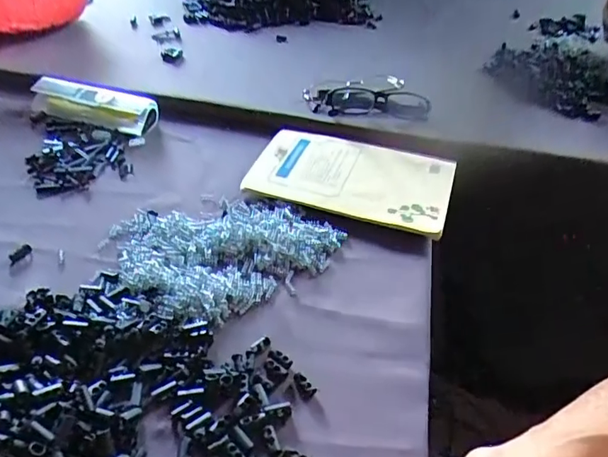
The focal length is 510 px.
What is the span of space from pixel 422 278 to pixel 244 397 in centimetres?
19.5

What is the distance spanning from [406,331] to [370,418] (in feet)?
0.280

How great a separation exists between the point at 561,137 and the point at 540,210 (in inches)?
5.35

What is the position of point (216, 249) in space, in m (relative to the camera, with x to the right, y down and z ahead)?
(-0.080, 0.019, 0.460)

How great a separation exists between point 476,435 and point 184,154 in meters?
0.609

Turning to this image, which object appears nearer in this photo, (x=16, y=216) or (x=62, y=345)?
(x=62, y=345)

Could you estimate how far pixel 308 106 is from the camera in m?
0.664

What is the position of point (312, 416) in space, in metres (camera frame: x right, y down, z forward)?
(0.006, 0.129, 0.347)

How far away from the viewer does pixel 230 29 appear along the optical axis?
2.800 ft

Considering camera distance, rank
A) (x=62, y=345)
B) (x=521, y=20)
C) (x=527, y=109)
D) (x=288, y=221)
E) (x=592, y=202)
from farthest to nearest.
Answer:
(x=521, y=20) > (x=527, y=109) > (x=592, y=202) > (x=288, y=221) > (x=62, y=345)

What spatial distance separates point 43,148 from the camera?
57.5cm

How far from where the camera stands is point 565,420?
0.963ft

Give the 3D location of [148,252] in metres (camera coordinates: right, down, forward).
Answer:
(-0.138, 0.022, 0.450)

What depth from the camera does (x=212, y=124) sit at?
64.6 centimetres

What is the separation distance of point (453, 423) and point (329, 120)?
505mm

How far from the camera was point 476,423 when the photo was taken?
2.579ft

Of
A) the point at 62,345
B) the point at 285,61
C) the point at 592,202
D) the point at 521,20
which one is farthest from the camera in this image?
the point at 521,20

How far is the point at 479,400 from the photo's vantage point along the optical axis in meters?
0.766

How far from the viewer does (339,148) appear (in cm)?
58.3

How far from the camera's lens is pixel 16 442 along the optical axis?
30.2cm

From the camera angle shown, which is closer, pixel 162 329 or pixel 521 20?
pixel 162 329

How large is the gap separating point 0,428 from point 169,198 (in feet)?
0.894

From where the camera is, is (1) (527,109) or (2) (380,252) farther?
(1) (527,109)
